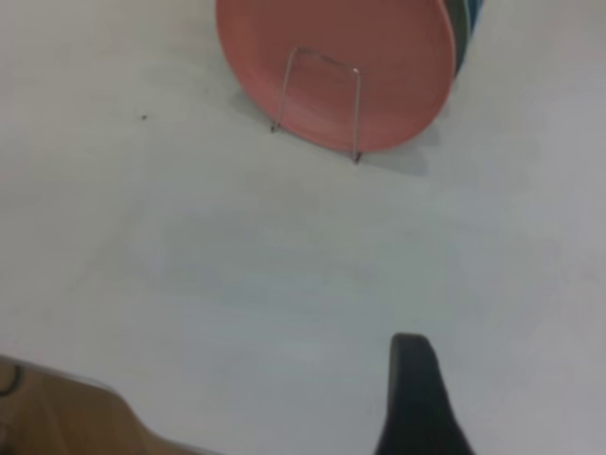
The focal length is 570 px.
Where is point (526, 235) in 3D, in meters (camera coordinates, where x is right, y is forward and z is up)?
(0.198, 0.501, -0.003)

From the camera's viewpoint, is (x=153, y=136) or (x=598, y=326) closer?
(x=598, y=326)

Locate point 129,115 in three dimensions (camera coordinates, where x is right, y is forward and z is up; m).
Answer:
(-0.156, 0.537, 0.109)

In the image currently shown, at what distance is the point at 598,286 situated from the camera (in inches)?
18.92

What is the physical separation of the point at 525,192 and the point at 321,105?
0.20 metres

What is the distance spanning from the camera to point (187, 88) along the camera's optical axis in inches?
21.96

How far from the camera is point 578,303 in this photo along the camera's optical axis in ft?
1.55

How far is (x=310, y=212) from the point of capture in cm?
49.7

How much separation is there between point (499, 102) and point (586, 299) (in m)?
0.21

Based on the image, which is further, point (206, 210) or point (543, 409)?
point (206, 210)

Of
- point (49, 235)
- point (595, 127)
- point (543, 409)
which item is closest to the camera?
point (543, 409)

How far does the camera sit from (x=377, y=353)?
0.44 m

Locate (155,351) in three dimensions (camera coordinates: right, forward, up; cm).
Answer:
(-10.5, 42.7, -8.8)

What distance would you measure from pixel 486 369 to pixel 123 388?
0.27 metres

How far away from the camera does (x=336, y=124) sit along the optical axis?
20.94 inches

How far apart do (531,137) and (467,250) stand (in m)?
0.15

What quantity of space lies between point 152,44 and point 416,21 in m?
0.28

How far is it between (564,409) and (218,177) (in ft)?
1.09

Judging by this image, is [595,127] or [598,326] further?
[595,127]

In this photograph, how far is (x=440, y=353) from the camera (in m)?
0.44

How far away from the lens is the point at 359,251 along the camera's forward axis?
48.1 centimetres

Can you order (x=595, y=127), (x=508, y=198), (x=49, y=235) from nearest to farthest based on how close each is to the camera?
(x=49, y=235)
(x=508, y=198)
(x=595, y=127)

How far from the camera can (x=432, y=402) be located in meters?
0.10
